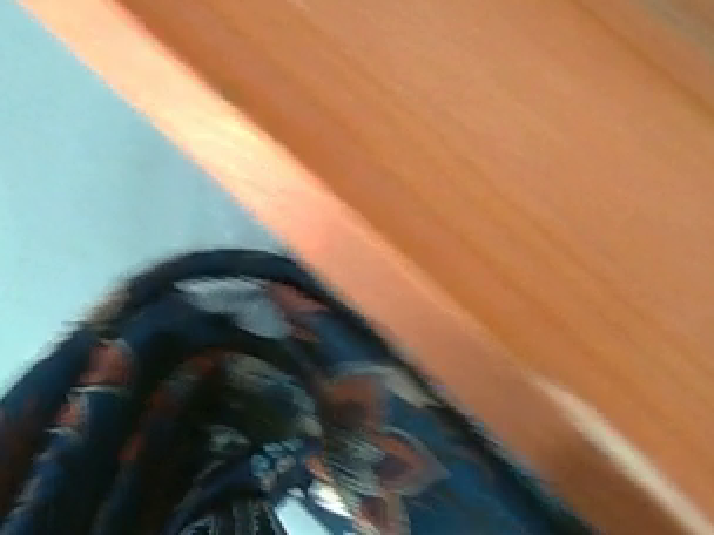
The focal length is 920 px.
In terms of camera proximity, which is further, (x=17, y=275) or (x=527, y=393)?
(x=17, y=275)

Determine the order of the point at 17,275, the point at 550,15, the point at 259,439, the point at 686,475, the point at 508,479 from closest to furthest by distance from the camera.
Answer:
the point at 686,475
the point at 550,15
the point at 508,479
the point at 259,439
the point at 17,275

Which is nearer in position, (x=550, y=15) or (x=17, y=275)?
(x=550, y=15)

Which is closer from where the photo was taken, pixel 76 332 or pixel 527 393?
pixel 527 393

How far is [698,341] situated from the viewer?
0.07 m

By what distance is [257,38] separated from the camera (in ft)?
0.22

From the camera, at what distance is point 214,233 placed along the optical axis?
152 millimetres

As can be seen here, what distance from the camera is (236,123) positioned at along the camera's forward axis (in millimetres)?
63

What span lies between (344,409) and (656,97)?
7.0cm

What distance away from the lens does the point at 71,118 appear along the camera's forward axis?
6.36 inches

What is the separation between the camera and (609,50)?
0.276 ft

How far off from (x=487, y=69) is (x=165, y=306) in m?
0.07

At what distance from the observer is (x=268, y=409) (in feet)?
0.47

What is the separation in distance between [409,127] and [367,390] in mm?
71

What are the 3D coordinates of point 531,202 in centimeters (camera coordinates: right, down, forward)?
(1.2, -0.4, 6.8)

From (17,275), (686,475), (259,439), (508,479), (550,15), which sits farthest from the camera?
(17,275)

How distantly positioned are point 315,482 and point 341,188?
0.302 ft

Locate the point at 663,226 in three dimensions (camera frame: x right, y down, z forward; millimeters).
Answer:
(22, -3, 72)

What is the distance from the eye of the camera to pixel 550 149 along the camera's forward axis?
7.3cm

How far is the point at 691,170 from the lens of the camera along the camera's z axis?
7.7 centimetres

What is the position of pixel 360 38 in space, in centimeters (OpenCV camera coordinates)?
(0.0, -1.7, 7.2)

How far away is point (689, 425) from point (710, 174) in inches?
1.02

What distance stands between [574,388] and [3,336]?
19.5 centimetres
